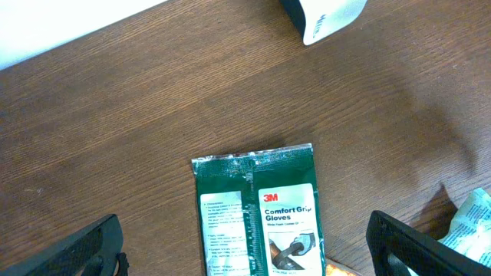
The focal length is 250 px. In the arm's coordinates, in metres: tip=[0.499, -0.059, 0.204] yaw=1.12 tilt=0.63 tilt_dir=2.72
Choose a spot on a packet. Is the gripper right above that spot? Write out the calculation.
Packet: at (256, 185)
Spot straight below the gripper: (248, 196)
Gap right in the picture: about 0.009 m
Gap up in the picture: about 0.013 m
Picture right, in the arm's axes = (cos(yaw), sin(yaw)) = (cos(1.12), sin(1.12)) = (0.436, 0.900)
Picture up, in the arm's axes = (-sin(yaw), cos(yaw)) = (-0.900, 0.436)
Move = gap right * picture right + gap up * picture up = 0.009 * (0.436, 0.900) + 0.013 * (-0.900, 0.436) = (-0.008, 0.014) m
Target = tip + move = (0.499, -0.059) + (-0.008, 0.014) = (0.491, -0.045) m
Distance to move = sqrt((-0.008)^2 + 0.014^2) = 0.016 m
Lined up (within 0.02 m)? 0.016 < 0.02, so yes
